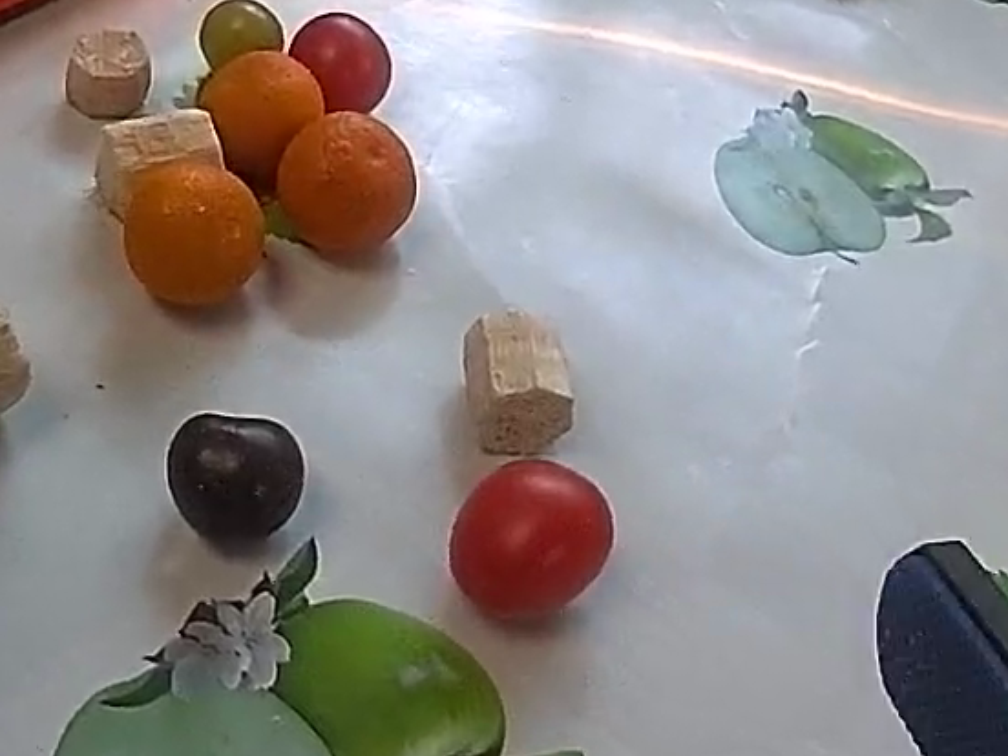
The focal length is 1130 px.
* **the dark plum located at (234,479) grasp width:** 2.8 centimeters
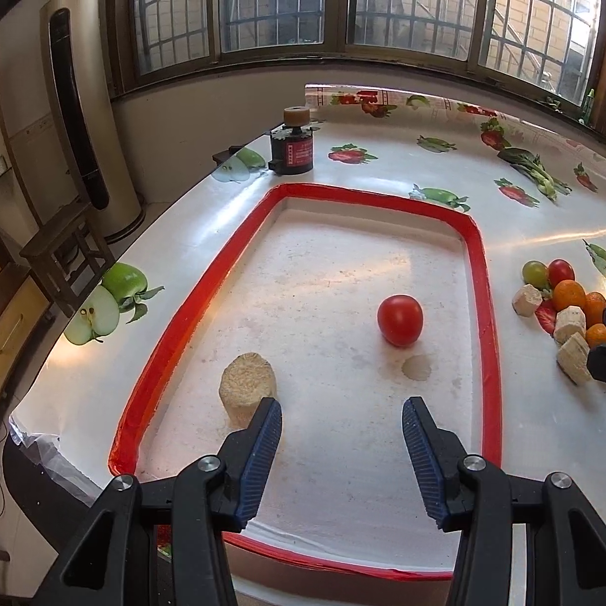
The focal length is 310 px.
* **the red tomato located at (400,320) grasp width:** 3.1 centimeters
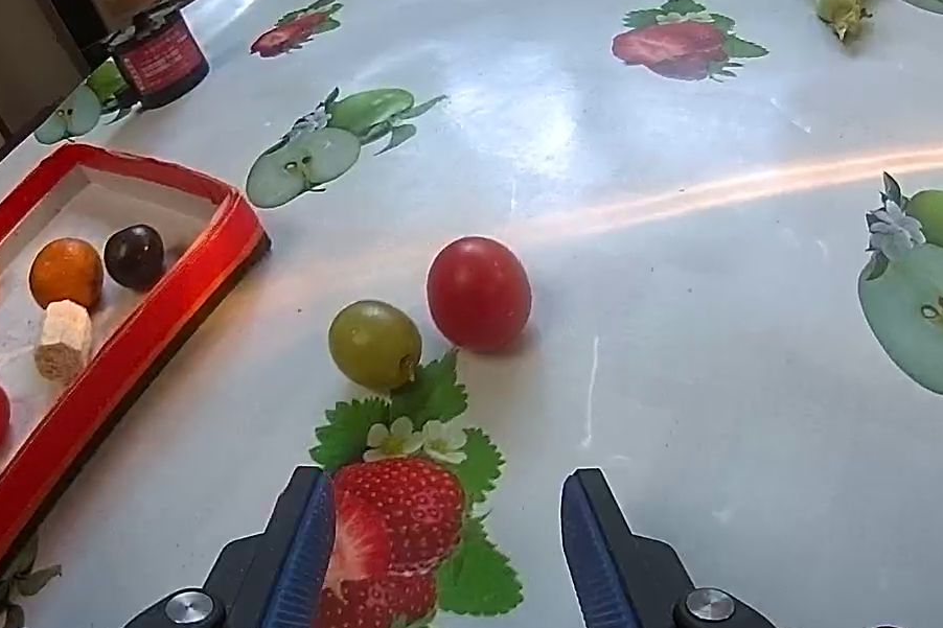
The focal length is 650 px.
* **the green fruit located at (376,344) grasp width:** 2.9 centimeters
